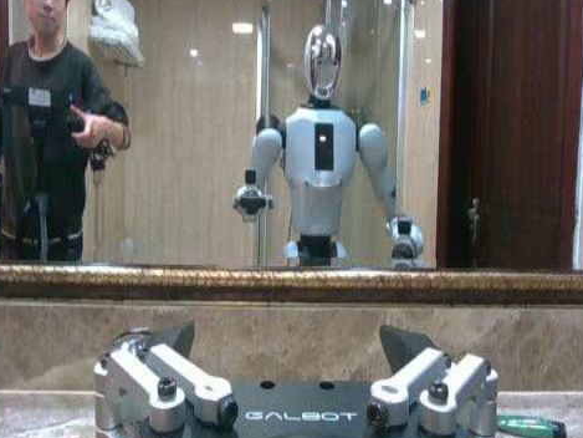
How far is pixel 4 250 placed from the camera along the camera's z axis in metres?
1.407

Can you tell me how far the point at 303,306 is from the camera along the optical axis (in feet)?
2.486

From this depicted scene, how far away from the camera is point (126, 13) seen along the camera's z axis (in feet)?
8.134

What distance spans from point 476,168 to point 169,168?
74.84 inches

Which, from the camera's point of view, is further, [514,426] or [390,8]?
[390,8]

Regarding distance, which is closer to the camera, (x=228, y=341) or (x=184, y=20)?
(x=228, y=341)

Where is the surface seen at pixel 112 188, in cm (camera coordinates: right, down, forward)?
(-112.6, -14.6, 252.3)

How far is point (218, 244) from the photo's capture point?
9.165 ft

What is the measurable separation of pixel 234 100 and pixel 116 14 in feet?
2.829

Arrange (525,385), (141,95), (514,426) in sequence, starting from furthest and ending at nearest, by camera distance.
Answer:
(141,95), (525,385), (514,426)

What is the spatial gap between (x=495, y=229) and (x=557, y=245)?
1.113ft

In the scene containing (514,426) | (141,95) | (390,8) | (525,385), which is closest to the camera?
(514,426)

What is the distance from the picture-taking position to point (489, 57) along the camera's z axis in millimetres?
1797

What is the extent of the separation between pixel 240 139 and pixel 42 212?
1613 millimetres

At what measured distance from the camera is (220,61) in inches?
112.24

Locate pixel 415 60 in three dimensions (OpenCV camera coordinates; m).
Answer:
(0.715, -0.682, 2.344)

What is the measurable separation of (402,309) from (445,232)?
125.3 cm

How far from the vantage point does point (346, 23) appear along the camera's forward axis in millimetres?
2493

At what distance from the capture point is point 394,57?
2.496 metres

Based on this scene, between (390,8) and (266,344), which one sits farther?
(390,8)

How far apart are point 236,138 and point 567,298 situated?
2290 mm

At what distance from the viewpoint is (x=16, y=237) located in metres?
1.397

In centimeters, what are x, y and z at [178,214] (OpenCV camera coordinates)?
(-76.7, -2.5, 276.6)
